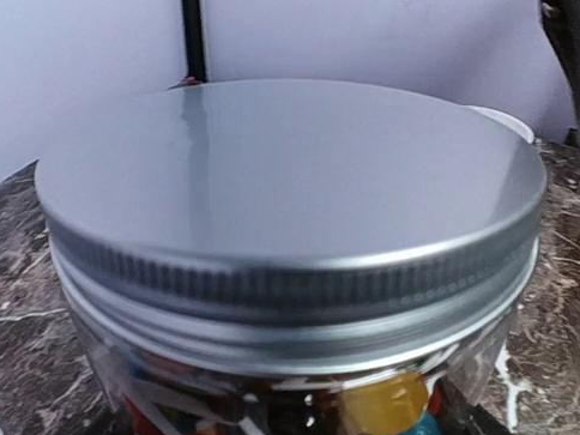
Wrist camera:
> From the surface at (x=234, y=120), how far is the silver screw lid near (x=292, y=174)?
25 millimeters
> From the surface at (x=19, y=227), how far is the surface at (x=523, y=378)?
478 millimeters
> From the surface at (x=551, y=354), how far is the surface at (x=62, y=339)?
355 millimeters
> From the surface at (x=518, y=314), how far is the surface at (x=460, y=29)?
475 millimeters
> Compute the depth of the silver screw lid near (x=292, y=174) in camera coordinates.
57 millimeters
